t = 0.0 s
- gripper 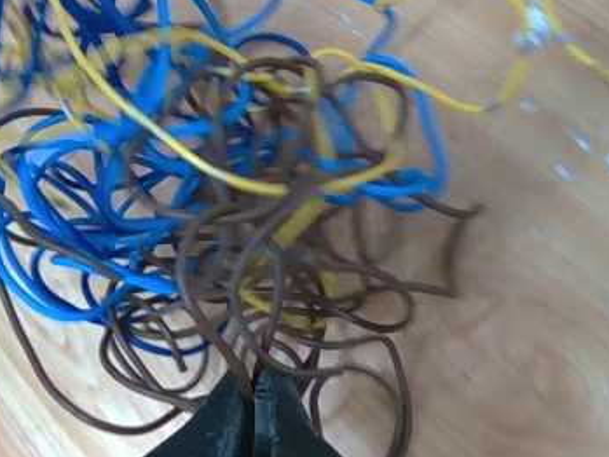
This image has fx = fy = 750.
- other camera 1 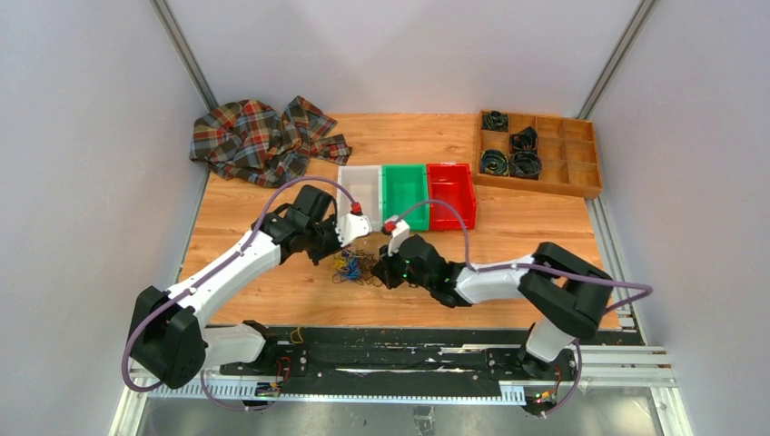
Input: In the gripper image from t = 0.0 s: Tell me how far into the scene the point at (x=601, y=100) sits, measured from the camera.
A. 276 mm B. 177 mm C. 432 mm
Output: B. 177 mm
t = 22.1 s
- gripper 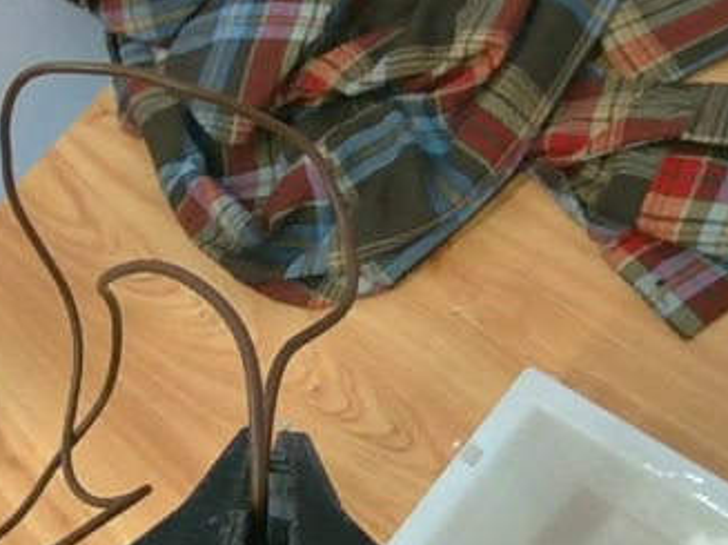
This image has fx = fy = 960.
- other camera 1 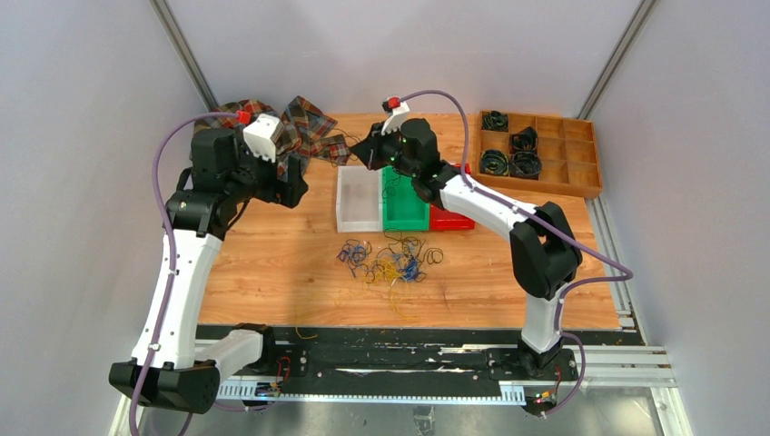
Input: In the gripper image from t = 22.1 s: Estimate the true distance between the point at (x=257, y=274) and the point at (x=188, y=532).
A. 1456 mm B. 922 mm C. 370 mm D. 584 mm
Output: C. 370 mm
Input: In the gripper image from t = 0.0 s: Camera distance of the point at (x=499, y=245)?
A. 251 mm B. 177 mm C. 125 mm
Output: B. 177 mm
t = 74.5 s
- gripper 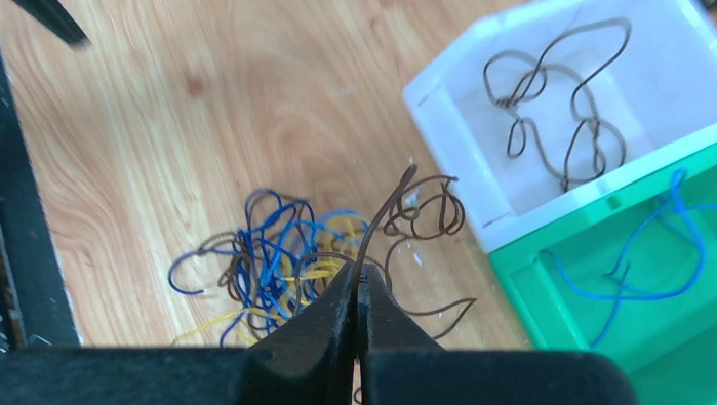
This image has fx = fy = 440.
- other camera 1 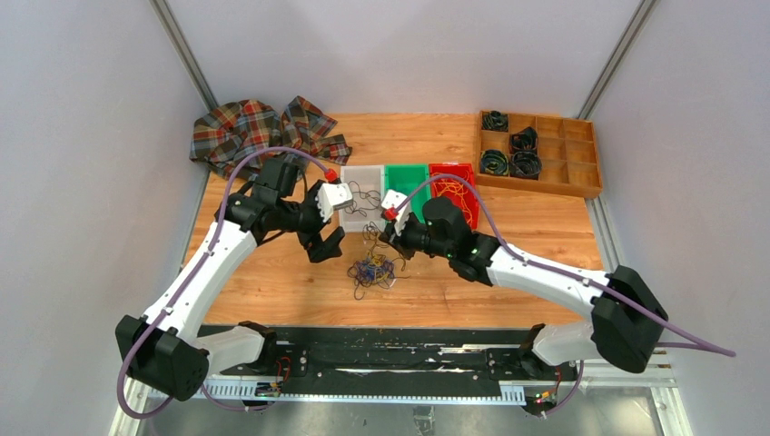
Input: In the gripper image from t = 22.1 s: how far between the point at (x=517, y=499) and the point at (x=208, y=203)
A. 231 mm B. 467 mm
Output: A. 231 mm
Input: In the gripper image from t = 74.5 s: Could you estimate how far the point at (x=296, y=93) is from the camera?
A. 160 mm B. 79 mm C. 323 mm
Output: C. 323 mm
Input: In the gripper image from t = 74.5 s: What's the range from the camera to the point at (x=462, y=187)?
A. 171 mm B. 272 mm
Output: B. 272 mm
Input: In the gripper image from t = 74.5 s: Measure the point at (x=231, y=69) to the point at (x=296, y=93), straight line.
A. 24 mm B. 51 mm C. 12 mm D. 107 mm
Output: B. 51 mm
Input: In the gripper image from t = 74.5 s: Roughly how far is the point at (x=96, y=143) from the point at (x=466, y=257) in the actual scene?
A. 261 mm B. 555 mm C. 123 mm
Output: A. 261 mm
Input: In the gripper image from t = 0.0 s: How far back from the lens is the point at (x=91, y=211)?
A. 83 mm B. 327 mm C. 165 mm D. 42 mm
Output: C. 165 mm
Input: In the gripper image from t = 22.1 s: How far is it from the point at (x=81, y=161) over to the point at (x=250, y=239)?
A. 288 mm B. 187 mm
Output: B. 187 mm
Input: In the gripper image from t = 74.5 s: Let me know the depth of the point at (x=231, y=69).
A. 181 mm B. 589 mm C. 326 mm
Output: C. 326 mm
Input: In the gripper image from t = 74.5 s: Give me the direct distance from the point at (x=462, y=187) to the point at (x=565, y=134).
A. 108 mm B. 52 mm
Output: A. 108 mm
